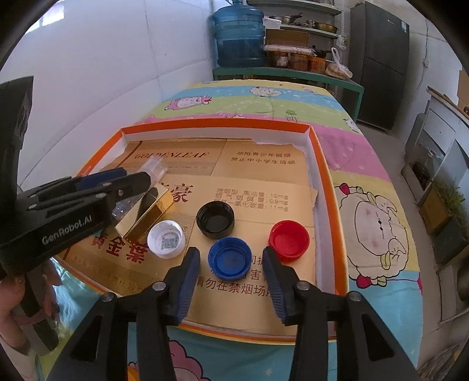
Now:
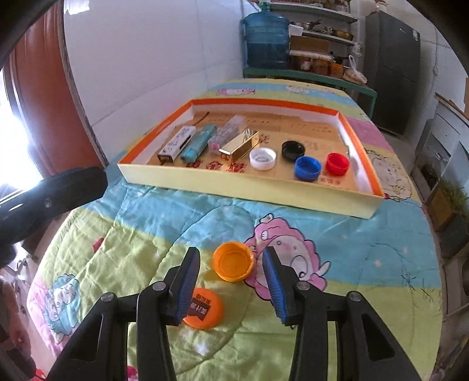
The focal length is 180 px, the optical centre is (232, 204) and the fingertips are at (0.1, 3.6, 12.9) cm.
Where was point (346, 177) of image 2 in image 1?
[303, 261]
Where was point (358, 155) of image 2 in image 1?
[327, 213]
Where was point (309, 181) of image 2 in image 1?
[230, 282]
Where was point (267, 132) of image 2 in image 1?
[192, 179]
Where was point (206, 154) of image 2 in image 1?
[110, 226]
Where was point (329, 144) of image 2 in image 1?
[285, 191]
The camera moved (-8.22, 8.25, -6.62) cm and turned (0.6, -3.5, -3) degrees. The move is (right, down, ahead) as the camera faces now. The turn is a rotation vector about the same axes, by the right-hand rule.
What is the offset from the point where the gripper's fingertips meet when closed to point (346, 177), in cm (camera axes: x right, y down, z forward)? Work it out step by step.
Match in image 1: (303, 261)
Lens distortion: too large to triangulate
Depth by eye ≈ 18.9 cm
Right of the camera ≈ 14.0 cm
Down from the camera ≈ -3.4 cm
Offset = (right, down, depth) - fingertips = (14.0, -3.4, 18.9) - (0.1, 3.6, 12.9) = (13.9, -7.0, 6.0) cm
Between the fingers? no
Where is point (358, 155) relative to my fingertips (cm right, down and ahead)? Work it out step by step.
Match in image 1: (327, 213)
Lens distortion: too large to triangulate
Depth by eye ≈ 19.0 cm
Right of the camera ≈ 16.6 cm
Down from the camera ≈ -6.6 cm
Offset = (right, down, depth) - fingertips = (16.6, -6.6, 19.0) - (0.1, 3.6, 12.9) = (16.5, -10.2, 6.1) cm
Between the fingers? no
